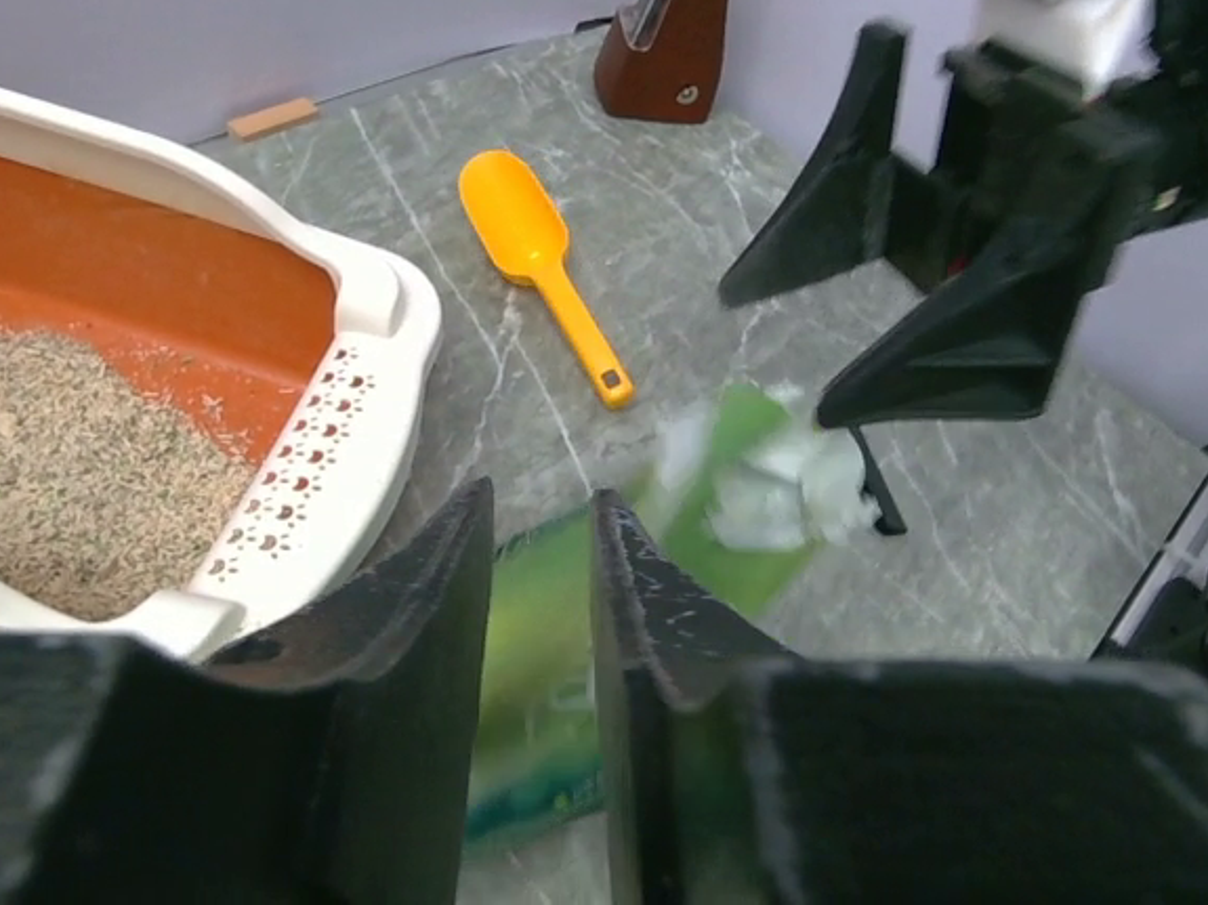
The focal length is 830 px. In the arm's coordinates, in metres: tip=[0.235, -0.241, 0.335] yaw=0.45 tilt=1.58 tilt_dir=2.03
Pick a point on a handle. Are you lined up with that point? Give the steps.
Handle: pixel (604, 368)
Where the gripper would land if lowered vertically: (471, 761)
Gap right in the image ≈ 0.071 m
Gap up in the image ≈ 0.299 m
Image right, in the arm's axes = (cos(yaw), sin(yaw)) = (cos(0.45), sin(0.45)) = (0.900, 0.435)
Image up, in the arm's axes = (-sin(yaw), cos(yaw)) = (-0.435, 0.900)
Move = gap right * image right + gap up * image up = 0.071 * (0.900, 0.435) + 0.299 * (-0.435, 0.900) = (-0.066, 0.300) m
Target = tip + move = (0.235, -0.241) + (-0.066, 0.300) = (0.169, 0.059) m
Length of the move = sqrt((-0.066)^2 + 0.300^2) = 0.307 m
Lined up (within 0.02 m)? 0.307 >= 0.02, so no
